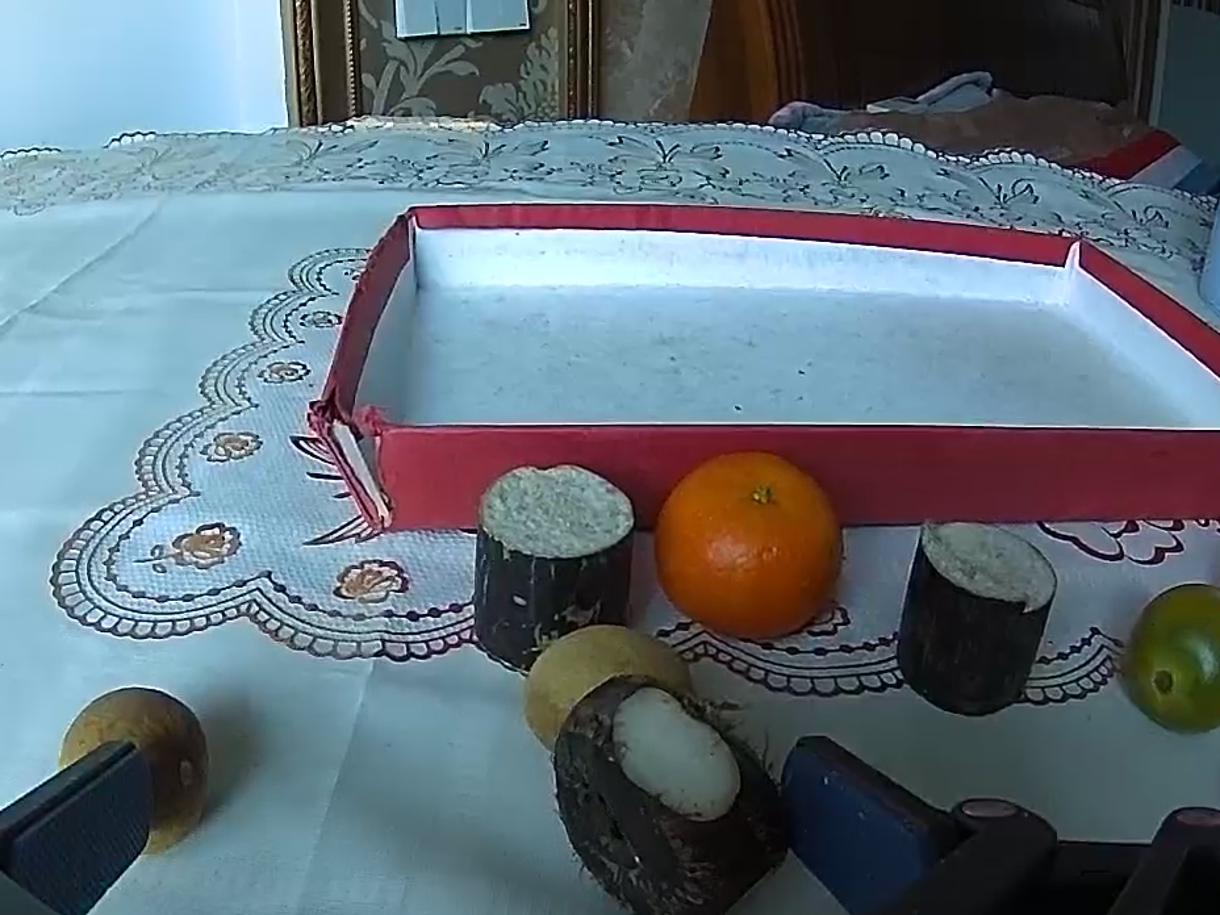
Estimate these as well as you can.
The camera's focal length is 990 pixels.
> If you walked around to the far side and faced the camera, would the orange at [750, 540] be on your left or right relative to the small brown fruit at [172, 743]?
left
> If the orange at [750, 540] and the dark peeled fruit at [664, 803] were towed in a line straight toward the camera, would the dark peeled fruit at [664, 803] be in front?
yes
> If the dark peeled fruit at [664, 803] were exchanged with the small brown fruit at [172, 743], would the dark peeled fruit at [664, 803] have to travel leftward in the camera's view?
yes
> Under the convention that brightness falls off with distance from the lens in a depth image, which object shows up more brightly, the orange at [750, 540] or the dark peeled fruit at [664, 803]?
the dark peeled fruit
